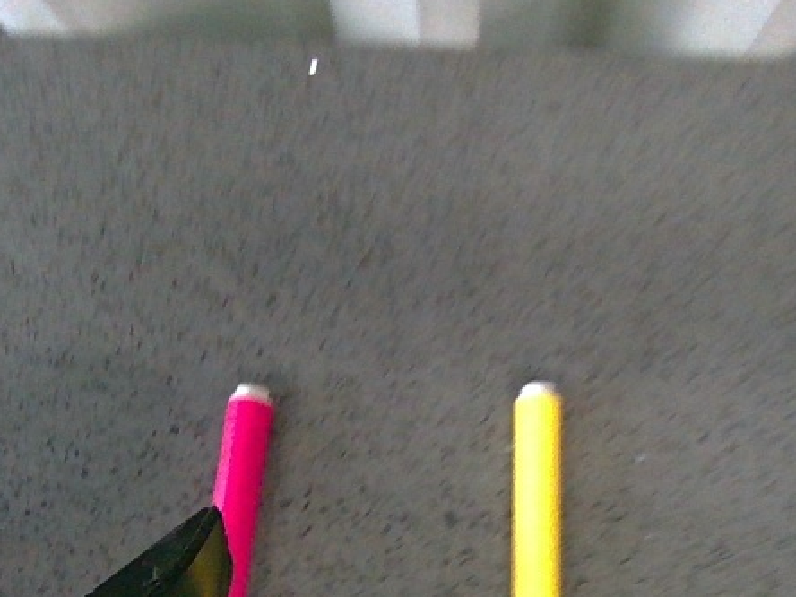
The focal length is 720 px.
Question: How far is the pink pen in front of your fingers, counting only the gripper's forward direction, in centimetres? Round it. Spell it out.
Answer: fourteen centimetres

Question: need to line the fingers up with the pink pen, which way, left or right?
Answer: left

